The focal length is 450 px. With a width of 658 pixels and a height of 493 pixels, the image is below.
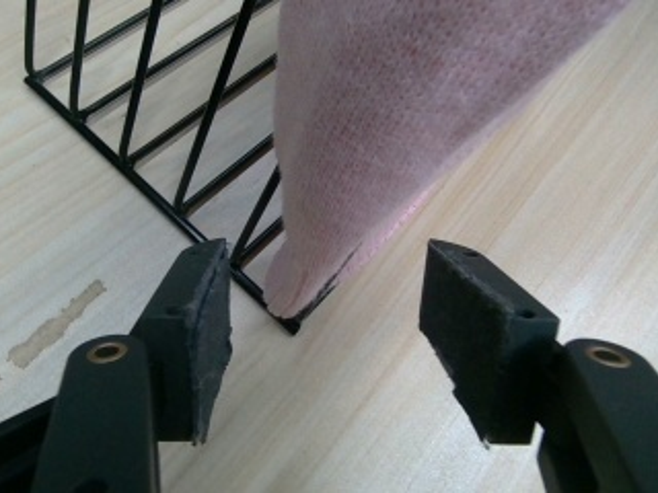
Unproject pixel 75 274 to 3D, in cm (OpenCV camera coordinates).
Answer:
(-9.4, 1.0, 15.8)

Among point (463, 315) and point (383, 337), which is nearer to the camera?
point (463, 315)

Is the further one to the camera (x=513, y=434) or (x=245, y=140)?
(x=245, y=140)

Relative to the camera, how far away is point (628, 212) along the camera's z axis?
21.9 centimetres

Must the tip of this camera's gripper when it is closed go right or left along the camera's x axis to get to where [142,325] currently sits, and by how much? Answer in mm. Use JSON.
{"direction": "left", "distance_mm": 29}

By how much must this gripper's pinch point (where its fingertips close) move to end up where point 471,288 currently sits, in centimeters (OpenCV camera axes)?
(2.7, 0.0, -2.8)

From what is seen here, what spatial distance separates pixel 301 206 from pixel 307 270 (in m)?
0.020

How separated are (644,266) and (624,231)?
1.7 cm

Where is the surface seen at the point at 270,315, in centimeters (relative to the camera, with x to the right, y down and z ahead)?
(-2.2, 2.6, 16.6)

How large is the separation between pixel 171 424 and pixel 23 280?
0.119 metres

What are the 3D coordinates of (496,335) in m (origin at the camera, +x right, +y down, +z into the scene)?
(0.028, 0.015, 0.077)

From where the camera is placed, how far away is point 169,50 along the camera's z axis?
0.209 m

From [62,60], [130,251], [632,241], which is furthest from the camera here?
[632,241]

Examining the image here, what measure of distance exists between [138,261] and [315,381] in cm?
8.0

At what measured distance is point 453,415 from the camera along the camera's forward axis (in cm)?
16.5

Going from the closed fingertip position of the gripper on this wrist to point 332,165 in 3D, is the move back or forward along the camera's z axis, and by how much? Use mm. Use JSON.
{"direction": "back", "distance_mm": 24}

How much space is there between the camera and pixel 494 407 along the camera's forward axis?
78 mm

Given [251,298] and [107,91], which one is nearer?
[251,298]

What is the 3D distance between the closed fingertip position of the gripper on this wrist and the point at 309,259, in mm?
7

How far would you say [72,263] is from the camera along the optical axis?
159 millimetres

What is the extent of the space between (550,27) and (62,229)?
0.549 ft

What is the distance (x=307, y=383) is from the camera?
15.9 cm

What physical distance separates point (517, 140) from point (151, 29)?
173 mm

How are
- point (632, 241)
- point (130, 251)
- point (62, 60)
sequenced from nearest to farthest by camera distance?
point (130, 251)
point (62, 60)
point (632, 241)

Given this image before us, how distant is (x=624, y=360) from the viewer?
0.228 feet

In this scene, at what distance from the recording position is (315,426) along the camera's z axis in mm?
154

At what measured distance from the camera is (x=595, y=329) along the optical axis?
190 mm
